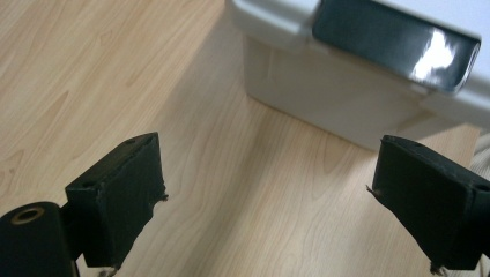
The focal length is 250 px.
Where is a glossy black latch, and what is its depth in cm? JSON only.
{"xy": [399, 39], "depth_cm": 10.7}
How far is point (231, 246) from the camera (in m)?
0.23
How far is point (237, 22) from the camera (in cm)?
14.6
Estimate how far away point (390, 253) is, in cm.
22.3
